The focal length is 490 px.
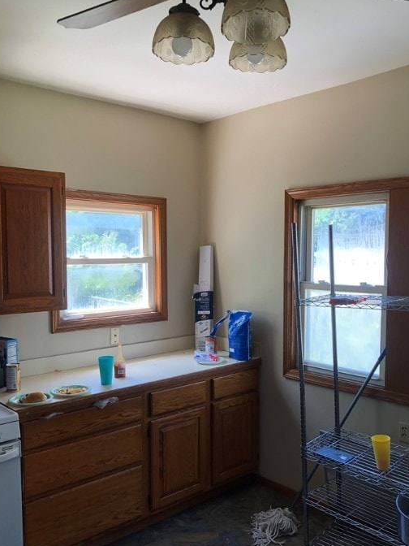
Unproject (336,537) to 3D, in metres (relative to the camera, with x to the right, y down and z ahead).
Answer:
(0.73, 1.45, 2.68)

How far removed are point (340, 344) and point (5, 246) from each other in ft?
6.36

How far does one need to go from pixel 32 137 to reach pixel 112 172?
536 millimetres

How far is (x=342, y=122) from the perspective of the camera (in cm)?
282

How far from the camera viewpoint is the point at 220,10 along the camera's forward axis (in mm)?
1958

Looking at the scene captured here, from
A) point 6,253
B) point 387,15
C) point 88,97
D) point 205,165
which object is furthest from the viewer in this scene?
point 205,165

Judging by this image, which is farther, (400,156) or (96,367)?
(96,367)

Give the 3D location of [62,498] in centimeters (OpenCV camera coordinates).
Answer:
(-70, 110, 239)

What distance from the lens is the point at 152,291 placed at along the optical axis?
3.47 meters

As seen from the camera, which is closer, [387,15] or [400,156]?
[387,15]

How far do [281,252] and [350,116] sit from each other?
2.95 ft

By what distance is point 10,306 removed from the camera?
8.19 feet

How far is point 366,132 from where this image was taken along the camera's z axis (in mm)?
2714

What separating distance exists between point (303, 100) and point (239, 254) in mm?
1077

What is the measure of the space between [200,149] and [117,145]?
28.8 inches

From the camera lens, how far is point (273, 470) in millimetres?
3242

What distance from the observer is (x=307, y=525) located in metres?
2.57

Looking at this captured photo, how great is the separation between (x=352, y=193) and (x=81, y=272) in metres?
1.71

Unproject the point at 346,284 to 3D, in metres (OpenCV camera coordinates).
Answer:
(0.84, 0.07, 2.91)

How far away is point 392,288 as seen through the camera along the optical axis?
8.52ft

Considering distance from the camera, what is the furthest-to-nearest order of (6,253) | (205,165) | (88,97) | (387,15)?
(205,165)
(88,97)
(6,253)
(387,15)

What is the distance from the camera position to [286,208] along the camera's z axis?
3.12m

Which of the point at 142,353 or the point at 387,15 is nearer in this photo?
the point at 387,15
